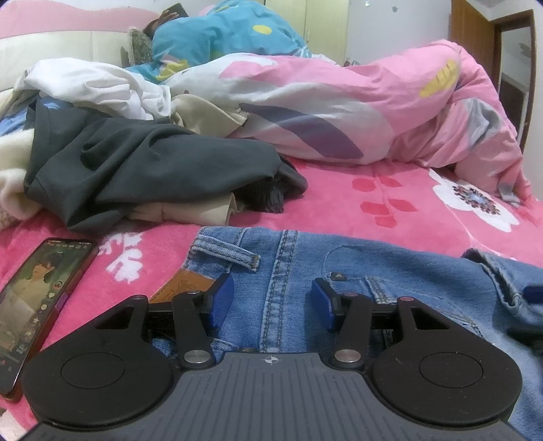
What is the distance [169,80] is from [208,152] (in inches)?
16.59

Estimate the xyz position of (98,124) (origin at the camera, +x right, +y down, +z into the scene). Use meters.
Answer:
(-0.224, -0.132, 0.257)

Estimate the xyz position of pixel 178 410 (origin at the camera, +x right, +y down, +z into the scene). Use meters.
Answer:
(-0.020, 0.040, 0.043)

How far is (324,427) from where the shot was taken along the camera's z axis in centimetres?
3.9

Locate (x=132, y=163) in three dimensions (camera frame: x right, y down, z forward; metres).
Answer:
(-0.125, -0.057, 0.202)

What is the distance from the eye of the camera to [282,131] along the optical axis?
0.429 meters

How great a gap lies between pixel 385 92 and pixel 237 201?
315mm

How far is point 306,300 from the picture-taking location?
0.479ft

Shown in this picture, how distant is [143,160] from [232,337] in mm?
168

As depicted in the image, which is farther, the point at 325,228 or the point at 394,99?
the point at 394,99

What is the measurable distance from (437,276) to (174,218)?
0.740ft

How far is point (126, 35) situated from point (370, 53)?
202.2 cm

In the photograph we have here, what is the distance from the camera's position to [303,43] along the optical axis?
2.641 ft

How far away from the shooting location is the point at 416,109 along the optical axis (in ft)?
1.275

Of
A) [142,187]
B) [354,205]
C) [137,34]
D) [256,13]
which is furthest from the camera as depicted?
[137,34]

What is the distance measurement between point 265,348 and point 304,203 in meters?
0.224

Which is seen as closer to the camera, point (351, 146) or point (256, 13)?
point (351, 146)

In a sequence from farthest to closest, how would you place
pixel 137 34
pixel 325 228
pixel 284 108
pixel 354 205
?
pixel 137 34 > pixel 284 108 > pixel 354 205 > pixel 325 228

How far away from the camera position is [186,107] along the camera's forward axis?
460mm

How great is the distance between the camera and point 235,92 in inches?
16.67

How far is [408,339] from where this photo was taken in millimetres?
64

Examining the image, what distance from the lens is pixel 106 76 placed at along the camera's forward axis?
0.891 feet
